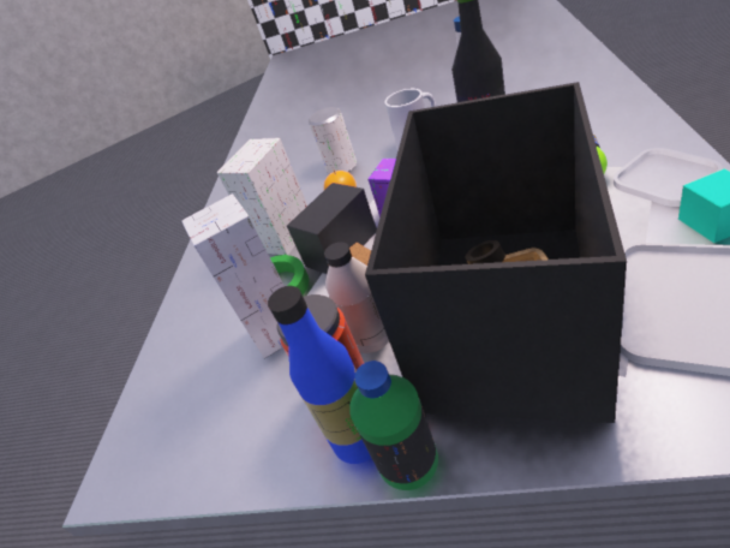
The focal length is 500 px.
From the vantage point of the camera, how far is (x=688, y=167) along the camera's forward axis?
748 mm

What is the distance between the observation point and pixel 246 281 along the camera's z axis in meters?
0.619

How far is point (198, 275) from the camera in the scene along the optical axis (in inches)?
34.83

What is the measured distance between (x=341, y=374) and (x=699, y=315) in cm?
40.5

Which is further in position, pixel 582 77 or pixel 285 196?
pixel 582 77

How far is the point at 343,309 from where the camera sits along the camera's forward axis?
1.987ft

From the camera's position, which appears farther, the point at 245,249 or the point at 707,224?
the point at 707,224

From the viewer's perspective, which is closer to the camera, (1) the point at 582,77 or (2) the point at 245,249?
(2) the point at 245,249

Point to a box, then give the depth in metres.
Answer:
(331, 224), 0.743 metres

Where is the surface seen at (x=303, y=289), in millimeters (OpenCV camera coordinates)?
(-96, 23, 772)

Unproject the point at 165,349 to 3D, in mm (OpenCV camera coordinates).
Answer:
(-310, 116, 768)

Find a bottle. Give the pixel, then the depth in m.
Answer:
(354, 298), 0.591 m

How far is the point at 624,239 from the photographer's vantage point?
68.5 cm

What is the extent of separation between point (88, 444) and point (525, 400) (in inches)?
61.14

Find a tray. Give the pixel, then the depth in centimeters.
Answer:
(712, 311), 57.3 centimeters

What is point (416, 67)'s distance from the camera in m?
1.305

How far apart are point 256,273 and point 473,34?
470 millimetres

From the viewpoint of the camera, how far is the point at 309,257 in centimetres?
79.0

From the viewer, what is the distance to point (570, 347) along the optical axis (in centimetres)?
45.1

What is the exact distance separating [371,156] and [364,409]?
67.8cm
